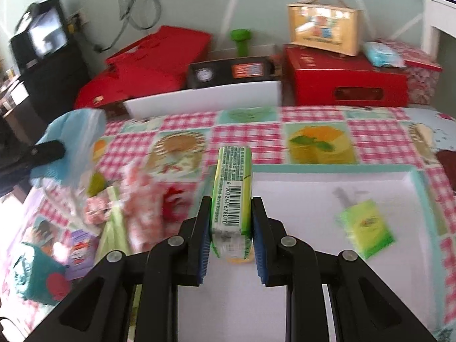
Could you work out the distance between the green tissue pack at (231,190) and the mask at (73,144)?
about 5.8 inches
Could you work out the distance between the pink-white fluffy cloth at (141,207) and the black case at (229,72)?
about 12.8 inches
Could you tell me whether the black case would fit into a gap 4.6 inches wide? Write 1 for yes and 0 for no.
1
